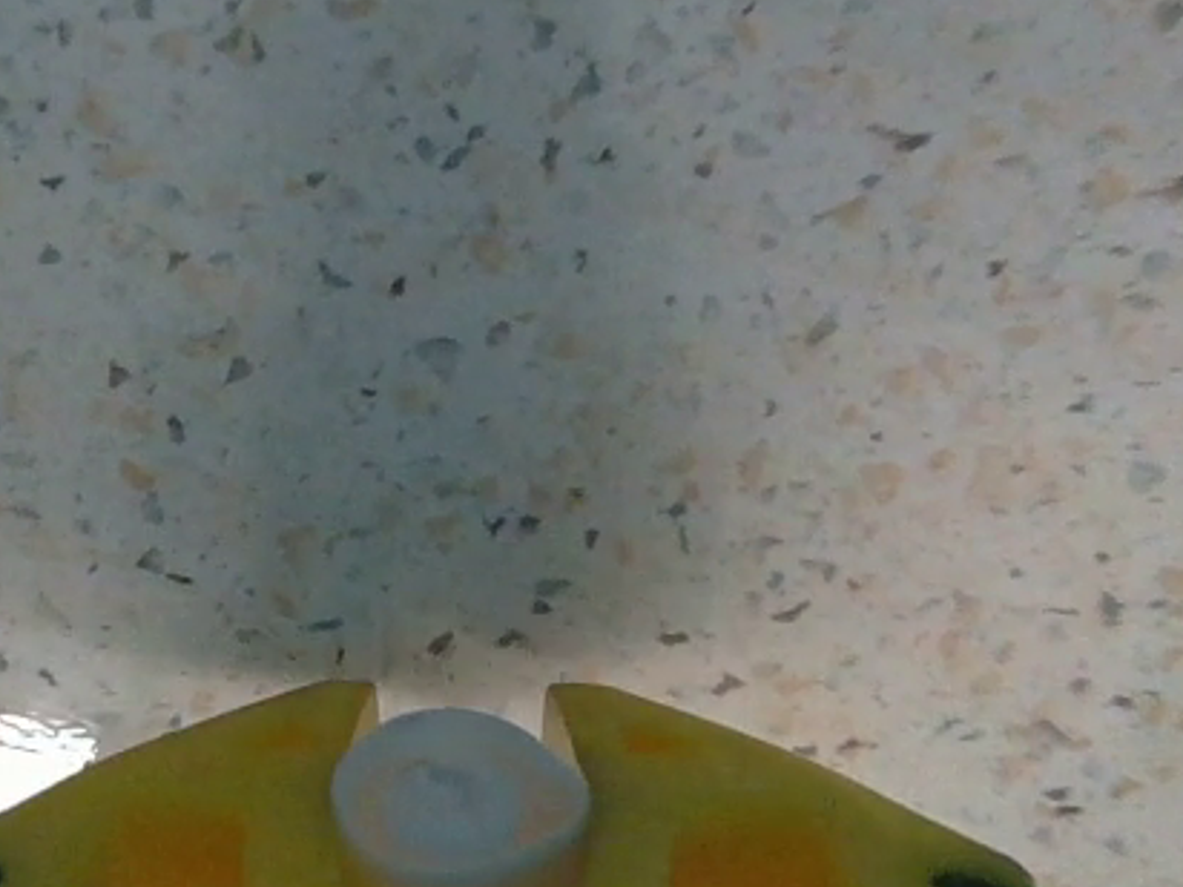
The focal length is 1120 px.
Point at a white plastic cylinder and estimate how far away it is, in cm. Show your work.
Pixel: (460, 813)
Endpoints: (345, 868), (578, 868)
Size in pixels = 578 - 345 = 233 px
Actual size: about 1.3 cm
Depth = focal length * actual size / size in pixels = 1120 * 1.3 / 233 = 6.2 cm
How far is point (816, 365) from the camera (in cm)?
9.6
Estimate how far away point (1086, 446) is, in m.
0.098
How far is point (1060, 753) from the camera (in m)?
0.105
